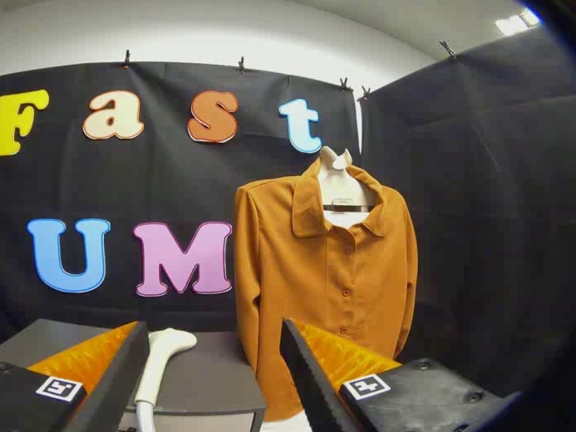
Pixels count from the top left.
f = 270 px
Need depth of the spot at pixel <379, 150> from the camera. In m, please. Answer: 1.285m
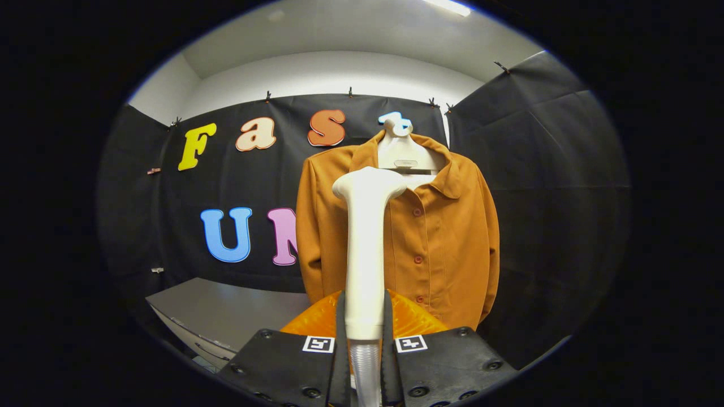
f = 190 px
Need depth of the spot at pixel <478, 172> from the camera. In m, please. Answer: 0.382m
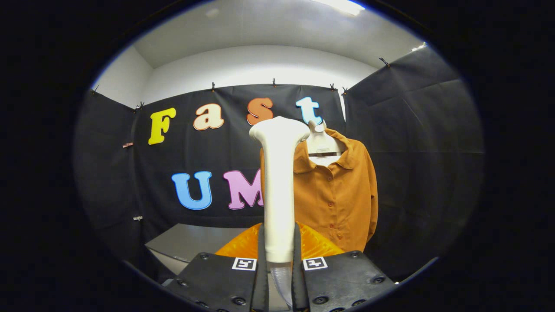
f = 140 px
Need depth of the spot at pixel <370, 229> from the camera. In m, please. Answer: 0.485m
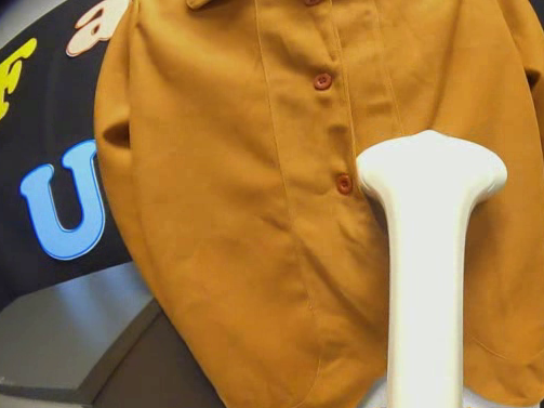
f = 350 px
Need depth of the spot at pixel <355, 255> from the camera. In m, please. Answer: 0.271m
